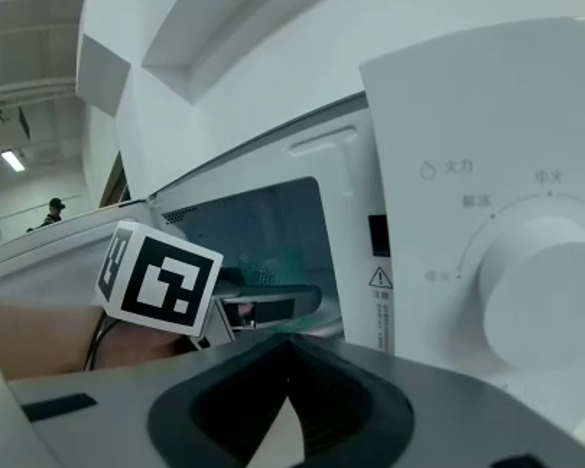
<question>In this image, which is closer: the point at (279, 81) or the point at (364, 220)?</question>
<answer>The point at (364, 220)</answer>
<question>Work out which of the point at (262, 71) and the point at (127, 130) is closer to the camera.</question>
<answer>The point at (262, 71)</answer>
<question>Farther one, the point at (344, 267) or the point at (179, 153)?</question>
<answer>The point at (179, 153)</answer>
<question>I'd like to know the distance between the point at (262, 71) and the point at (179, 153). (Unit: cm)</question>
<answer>36.4 cm</answer>
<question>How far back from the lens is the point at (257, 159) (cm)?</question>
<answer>13.7 cm</answer>
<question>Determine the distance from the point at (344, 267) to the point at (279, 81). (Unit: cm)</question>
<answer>45.9 cm</answer>
